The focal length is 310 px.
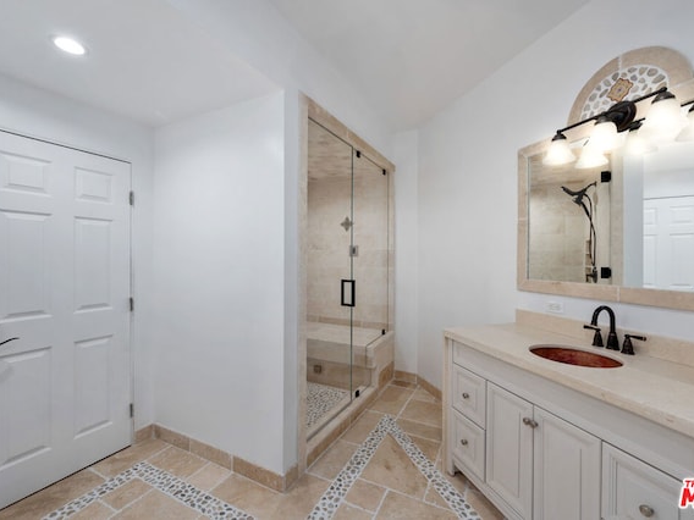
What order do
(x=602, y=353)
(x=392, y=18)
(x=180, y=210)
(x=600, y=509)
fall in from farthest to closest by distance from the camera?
1. (x=180, y=210)
2. (x=392, y=18)
3. (x=602, y=353)
4. (x=600, y=509)

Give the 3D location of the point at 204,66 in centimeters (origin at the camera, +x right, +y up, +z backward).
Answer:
(-75, 102, -164)

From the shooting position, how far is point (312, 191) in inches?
105

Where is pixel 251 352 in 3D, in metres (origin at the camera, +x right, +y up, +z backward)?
(-0.61, -0.59, -1.98)

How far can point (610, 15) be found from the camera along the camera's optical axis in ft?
5.58

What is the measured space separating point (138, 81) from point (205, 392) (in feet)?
6.57

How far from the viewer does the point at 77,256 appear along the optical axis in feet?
6.72

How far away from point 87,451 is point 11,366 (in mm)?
755

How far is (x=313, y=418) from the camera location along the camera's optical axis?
250 centimetres

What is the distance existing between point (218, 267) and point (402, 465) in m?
1.82

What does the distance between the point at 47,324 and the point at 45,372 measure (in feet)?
0.98

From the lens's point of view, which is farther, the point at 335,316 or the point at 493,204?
the point at 335,316

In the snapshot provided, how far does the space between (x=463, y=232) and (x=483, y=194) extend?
0.38 metres

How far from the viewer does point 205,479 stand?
6.48ft

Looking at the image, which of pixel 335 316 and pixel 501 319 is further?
pixel 335 316

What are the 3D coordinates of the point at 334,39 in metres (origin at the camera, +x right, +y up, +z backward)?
(-0.09, 1.46, -2.06)

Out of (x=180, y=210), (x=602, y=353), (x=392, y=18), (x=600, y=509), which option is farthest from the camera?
(x=180, y=210)

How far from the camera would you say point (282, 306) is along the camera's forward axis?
1872mm

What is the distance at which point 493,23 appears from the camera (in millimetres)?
1962

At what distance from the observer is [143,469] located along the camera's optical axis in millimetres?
2062

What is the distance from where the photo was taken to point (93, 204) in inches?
83.3

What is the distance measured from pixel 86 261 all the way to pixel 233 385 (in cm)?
129

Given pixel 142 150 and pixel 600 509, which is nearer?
pixel 600 509
